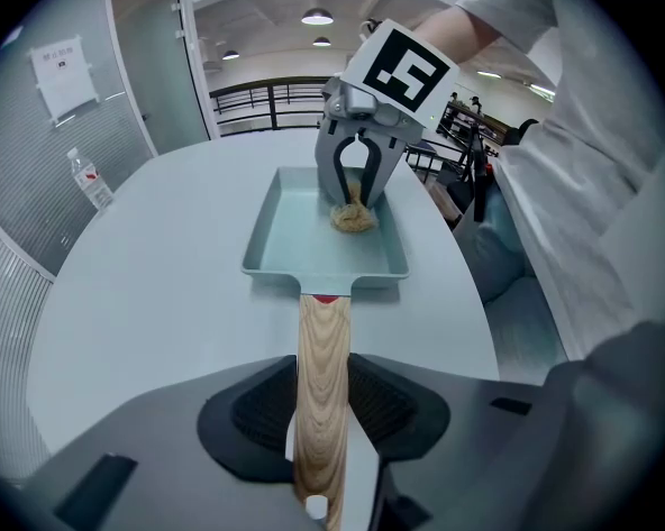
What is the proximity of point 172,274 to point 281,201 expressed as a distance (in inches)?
7.06

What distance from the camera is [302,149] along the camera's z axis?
0.333m

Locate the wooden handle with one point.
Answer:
(322, 356)

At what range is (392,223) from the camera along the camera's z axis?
19.1cm

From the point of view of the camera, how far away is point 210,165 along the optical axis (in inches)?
11.81

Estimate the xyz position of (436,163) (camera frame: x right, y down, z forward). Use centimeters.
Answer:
(124.1, -121.8, 169.0)

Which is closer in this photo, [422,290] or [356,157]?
[422,290]

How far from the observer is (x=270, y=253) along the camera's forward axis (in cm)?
18.7

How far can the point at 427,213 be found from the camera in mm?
256

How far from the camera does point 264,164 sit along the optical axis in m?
0.295

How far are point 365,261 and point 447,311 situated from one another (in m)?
0.109

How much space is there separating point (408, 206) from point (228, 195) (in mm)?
296

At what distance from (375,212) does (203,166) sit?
0.392 meters

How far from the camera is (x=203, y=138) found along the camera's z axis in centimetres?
120.3

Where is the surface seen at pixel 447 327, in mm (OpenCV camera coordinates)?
(123, 64, 154)

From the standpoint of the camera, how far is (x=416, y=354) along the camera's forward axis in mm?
138

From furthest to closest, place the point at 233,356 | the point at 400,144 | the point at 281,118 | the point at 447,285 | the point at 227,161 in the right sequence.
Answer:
the point at 281,118
the point at 227,161
the point at 447,285
the point at 400,144
the point at 233,356

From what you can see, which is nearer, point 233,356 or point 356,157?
point 233,356
